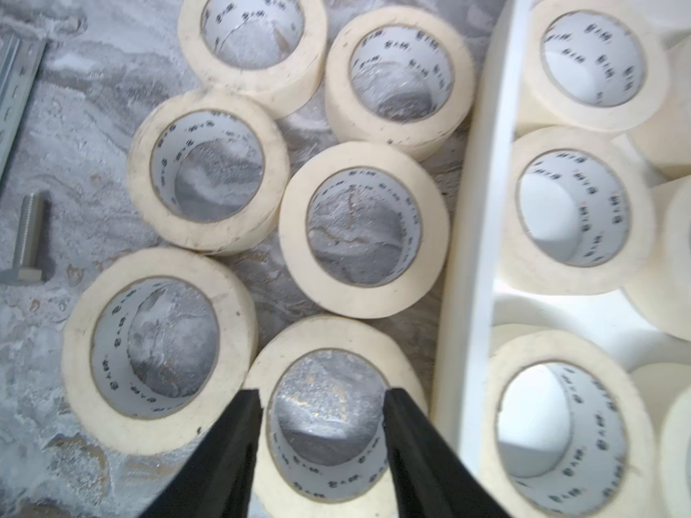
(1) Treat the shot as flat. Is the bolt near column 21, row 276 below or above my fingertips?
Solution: above
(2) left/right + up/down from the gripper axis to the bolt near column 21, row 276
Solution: left by 8.2 in, down by 0.9 in
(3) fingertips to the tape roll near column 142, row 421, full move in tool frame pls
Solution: left by 4.2 in, down by 3.1 in, forward by 1.8 in
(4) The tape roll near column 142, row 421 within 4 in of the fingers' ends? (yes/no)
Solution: no
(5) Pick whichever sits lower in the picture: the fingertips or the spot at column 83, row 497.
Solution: the spot at column 83, row 497
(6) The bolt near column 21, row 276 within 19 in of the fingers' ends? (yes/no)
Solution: yes
